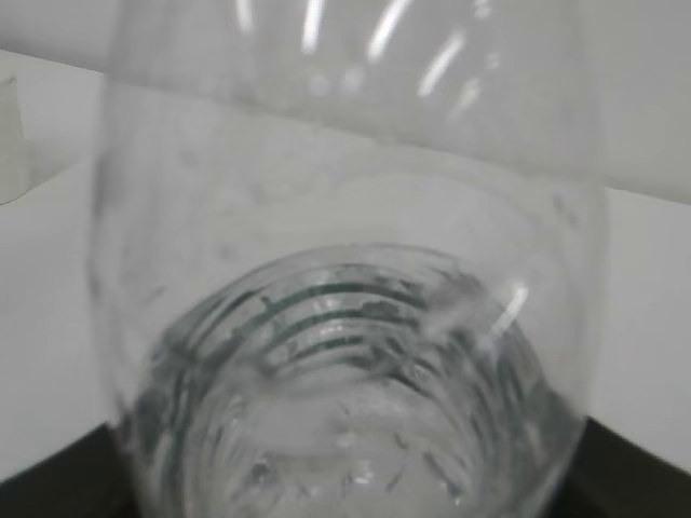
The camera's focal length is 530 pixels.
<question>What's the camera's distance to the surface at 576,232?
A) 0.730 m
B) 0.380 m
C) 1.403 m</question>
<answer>B)</answer>
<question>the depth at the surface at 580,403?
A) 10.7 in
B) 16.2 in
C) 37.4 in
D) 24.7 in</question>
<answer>A)</answer>
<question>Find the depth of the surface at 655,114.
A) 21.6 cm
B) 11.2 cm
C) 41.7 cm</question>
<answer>C)</answer>
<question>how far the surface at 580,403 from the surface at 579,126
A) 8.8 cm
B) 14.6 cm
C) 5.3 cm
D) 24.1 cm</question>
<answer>D)</answer>
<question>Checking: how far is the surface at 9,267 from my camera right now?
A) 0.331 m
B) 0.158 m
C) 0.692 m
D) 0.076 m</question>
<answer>A)</answer>
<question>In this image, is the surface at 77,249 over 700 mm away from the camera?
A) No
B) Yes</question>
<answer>A)</answer>
